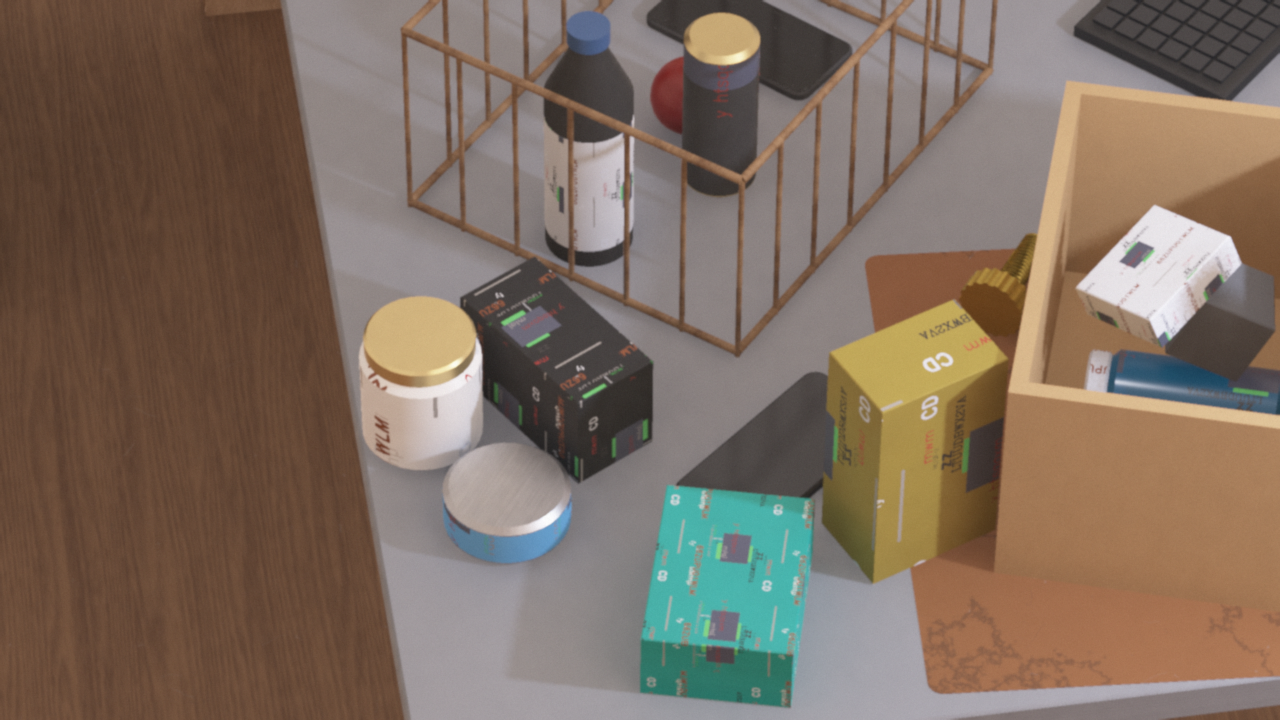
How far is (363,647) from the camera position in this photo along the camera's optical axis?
440.5cm

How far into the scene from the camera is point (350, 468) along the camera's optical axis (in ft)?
14.94

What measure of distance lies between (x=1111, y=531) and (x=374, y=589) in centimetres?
121.7

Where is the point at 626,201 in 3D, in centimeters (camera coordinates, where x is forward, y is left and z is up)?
(351.3, 0.9, 10.8)

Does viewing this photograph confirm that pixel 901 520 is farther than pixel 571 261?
No

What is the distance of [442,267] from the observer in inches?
142.16

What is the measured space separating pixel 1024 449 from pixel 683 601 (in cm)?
24.0

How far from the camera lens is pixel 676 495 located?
11.107ft

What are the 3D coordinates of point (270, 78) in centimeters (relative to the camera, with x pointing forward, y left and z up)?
(491.2, 35.1, 26.7)

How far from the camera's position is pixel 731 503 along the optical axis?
338.1cm

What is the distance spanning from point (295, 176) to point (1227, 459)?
5.538ft

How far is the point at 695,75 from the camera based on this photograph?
3584mm

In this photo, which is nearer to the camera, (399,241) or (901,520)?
(901,520)

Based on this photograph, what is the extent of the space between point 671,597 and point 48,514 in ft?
4.28

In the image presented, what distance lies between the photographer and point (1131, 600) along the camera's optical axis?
11.133 ft

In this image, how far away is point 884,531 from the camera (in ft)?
11.06

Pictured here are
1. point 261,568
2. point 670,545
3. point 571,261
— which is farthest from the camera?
point 261,568
